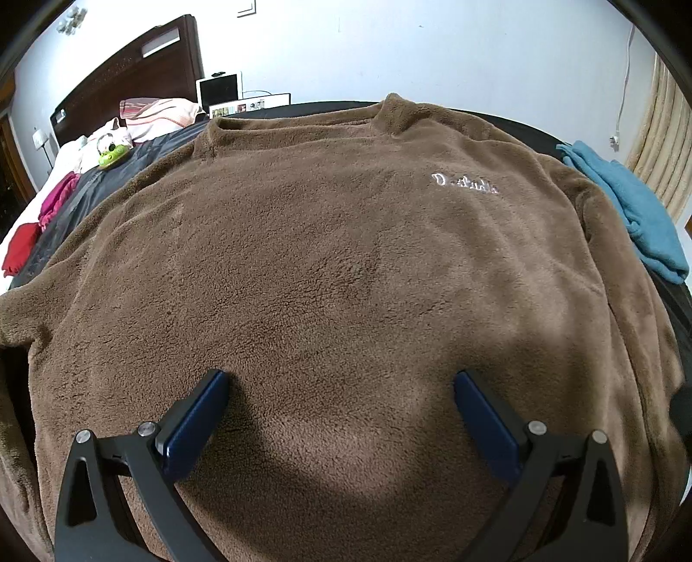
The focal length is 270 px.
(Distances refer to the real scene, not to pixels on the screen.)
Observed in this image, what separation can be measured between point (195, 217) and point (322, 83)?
96.4 centimetres

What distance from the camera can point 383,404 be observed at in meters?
0.101

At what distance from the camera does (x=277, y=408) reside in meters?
0.099

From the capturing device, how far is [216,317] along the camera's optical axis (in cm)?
12.1

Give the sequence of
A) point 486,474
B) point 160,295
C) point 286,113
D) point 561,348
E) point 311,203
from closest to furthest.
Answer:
point 486,474 < point 561,348 < point 160,295 < point 311,203 < point 286,113

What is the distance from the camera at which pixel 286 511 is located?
0.250ft

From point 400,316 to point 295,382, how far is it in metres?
0.055

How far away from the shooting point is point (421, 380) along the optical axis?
0.106 m

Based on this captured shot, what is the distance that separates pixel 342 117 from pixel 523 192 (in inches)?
7.97

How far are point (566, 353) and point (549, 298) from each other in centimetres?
3.7

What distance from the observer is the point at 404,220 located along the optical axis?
0.159m

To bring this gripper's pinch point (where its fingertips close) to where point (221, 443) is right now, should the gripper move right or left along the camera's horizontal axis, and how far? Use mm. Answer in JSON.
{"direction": "left", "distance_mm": 48}

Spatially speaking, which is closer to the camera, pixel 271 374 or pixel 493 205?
pixel 271 374

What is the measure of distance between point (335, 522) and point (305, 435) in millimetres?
38

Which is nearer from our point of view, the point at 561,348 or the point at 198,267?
the point at 561,348

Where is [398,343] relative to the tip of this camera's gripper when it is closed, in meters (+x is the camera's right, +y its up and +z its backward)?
(0.025, 0.016, 0.016)

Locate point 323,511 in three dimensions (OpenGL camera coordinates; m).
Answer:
(-0.006, -0.078, -0.077)

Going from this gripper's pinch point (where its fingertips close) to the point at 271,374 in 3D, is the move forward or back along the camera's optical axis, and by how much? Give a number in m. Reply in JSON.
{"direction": "back", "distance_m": 0.023}

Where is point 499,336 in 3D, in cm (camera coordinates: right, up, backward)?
(7.8, -1.8, -11.5)

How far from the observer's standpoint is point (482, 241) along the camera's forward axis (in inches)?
5.86

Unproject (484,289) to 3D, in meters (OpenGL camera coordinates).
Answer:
(0.077, 0.006, -0.130)

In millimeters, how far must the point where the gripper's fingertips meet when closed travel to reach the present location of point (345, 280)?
45

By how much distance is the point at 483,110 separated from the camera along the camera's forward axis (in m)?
0.714

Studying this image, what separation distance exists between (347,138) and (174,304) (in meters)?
0.207

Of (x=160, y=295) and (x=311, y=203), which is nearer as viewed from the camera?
(x=160, y=295)

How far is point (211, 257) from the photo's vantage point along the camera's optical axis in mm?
142

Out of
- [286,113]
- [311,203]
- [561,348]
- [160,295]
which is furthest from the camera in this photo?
[286,113]
